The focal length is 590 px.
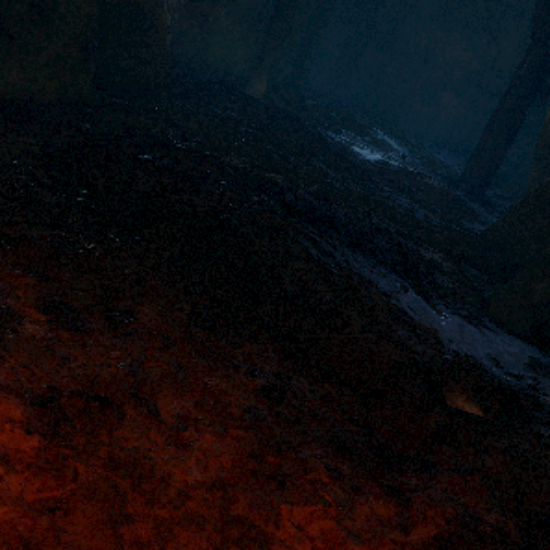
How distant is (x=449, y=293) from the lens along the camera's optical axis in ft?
15.7

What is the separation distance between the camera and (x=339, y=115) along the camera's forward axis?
11200 mm

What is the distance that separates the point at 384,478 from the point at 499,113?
28.3ft

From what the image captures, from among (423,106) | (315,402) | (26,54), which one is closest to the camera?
(315,402)

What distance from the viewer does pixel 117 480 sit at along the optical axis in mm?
1850

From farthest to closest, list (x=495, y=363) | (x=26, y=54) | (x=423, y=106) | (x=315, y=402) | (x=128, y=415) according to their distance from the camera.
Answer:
1. (x=423, y=106)
2. (x=26, y=54)
3. (x=495, y=363)
4. (x=315, y=402)
5. (x=128, y=415)

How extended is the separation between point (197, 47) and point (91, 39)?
459cm

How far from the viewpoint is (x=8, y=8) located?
4427mm

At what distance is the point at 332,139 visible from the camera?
8657 mm

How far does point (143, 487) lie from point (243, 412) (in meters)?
0.63

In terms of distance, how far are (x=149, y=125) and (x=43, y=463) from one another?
4091 millimetres

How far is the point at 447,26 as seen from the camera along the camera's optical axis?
13.4 m

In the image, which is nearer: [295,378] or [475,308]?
[295,378]

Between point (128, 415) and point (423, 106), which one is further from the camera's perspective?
point (423, 106)

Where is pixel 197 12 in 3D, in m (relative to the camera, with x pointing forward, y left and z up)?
(8.79, 1.15, 3.97)

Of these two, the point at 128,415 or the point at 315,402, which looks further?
the point at 315,402

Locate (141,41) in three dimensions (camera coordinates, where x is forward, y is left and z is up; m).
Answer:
(6.26, 1.39, 2.49)

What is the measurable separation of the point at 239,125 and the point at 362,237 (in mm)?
3010

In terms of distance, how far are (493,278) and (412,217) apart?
44.1 inches

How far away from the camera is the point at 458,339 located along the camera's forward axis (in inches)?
158

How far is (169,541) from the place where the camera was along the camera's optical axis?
5.59 ft

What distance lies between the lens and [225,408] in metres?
2.35

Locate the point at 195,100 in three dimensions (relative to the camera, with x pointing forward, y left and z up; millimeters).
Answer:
(7457, 983, 2217)
